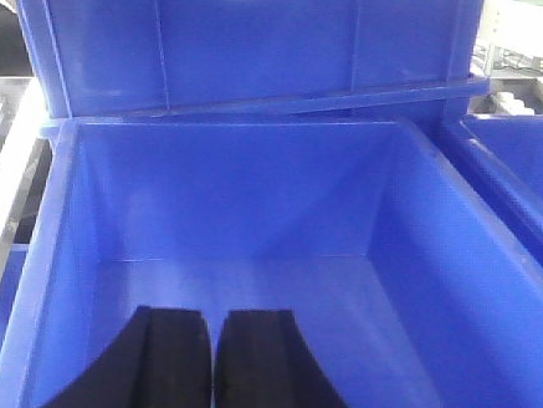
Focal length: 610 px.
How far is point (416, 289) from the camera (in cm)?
57.3
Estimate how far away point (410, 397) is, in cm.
53.1
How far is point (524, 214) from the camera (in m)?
0.476
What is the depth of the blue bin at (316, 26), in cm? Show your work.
Physical size ≈ 42.9 cm
Edges: (24, 26), (476, 26)
Size in pixels = 476 - 24 = 452 px
Depth = focal length × physical size / size in pixels = 610 × 42.9 / 452 = 57.9 cm
